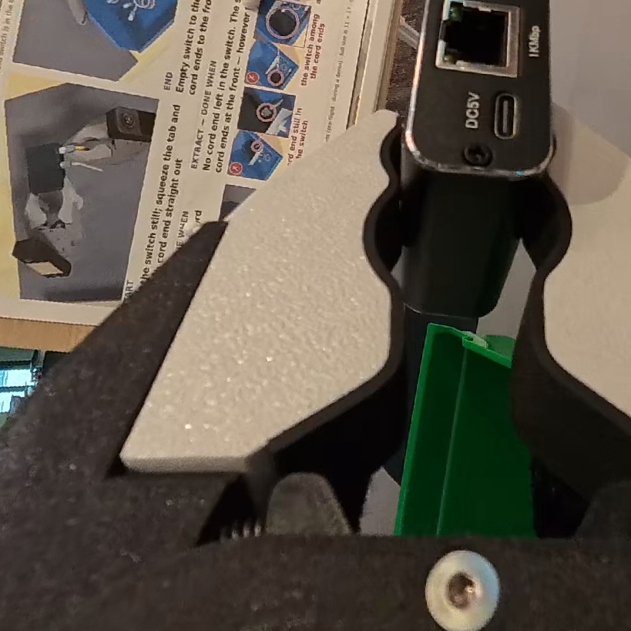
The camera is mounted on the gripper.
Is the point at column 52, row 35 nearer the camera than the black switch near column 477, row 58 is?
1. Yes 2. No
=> 2. No
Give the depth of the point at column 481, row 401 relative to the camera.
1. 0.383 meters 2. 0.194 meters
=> 1. 0.383 meters
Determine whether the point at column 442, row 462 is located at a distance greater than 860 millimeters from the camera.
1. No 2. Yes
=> 1. No
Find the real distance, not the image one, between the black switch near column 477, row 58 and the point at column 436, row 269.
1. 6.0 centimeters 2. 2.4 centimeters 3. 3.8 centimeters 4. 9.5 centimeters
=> 3. 3.8 centimeters
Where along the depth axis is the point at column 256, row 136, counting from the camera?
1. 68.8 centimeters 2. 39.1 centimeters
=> 2. 39.1 centimeters
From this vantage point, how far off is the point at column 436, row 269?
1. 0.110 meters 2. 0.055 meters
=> 1. 0.110 meters
